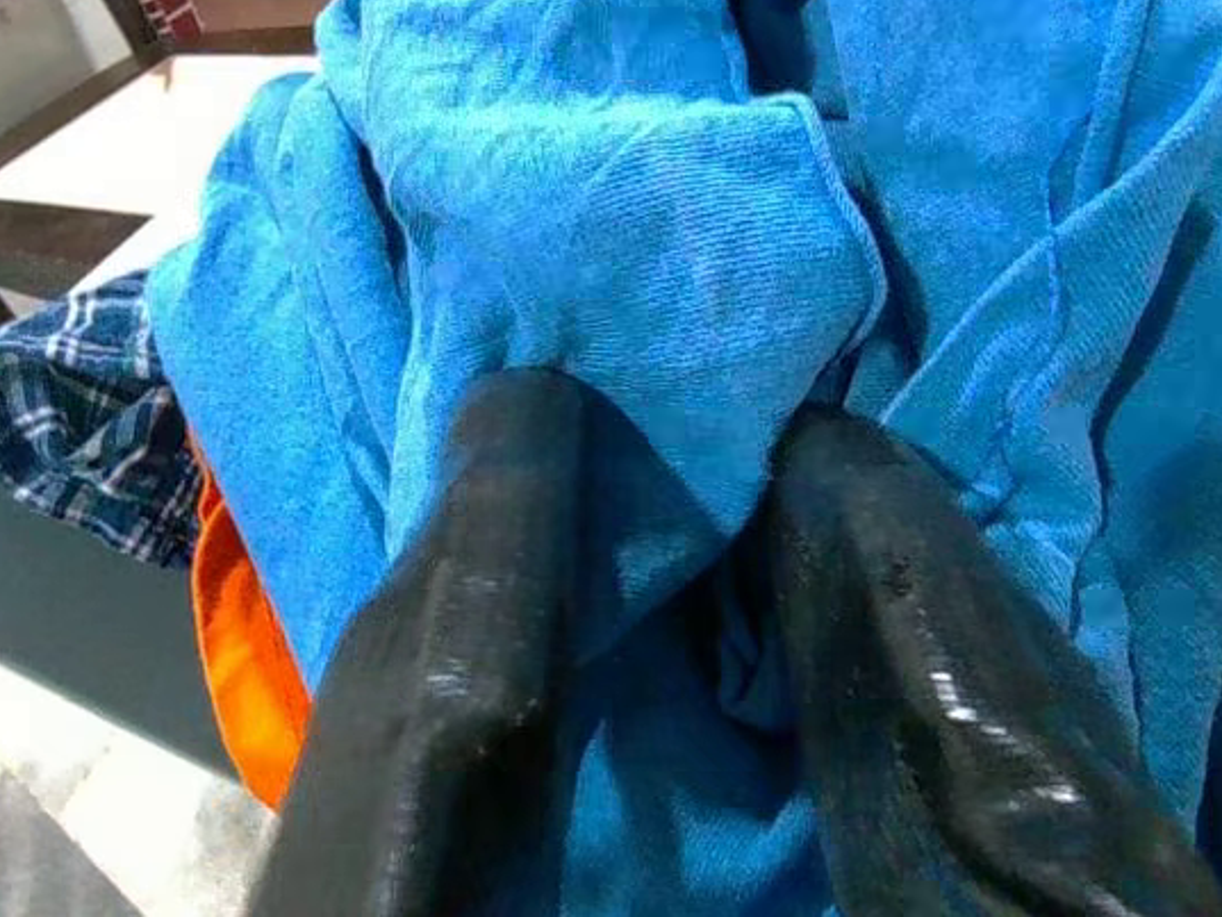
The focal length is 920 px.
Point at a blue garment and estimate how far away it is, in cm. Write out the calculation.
Position in the image: (62, 399)
Edge pixels: (37, 309), (101, 537)
Span in the image = √((101 − 37)² + (537 − 309)²) = 237 px
Real span ≈ 4.8 cm
Depth = focal length × real span / span in the image = 920 × 4.8 / 237 = 18.6 cm
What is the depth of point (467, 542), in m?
0.067
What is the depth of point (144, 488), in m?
0.190
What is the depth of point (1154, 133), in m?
0.086
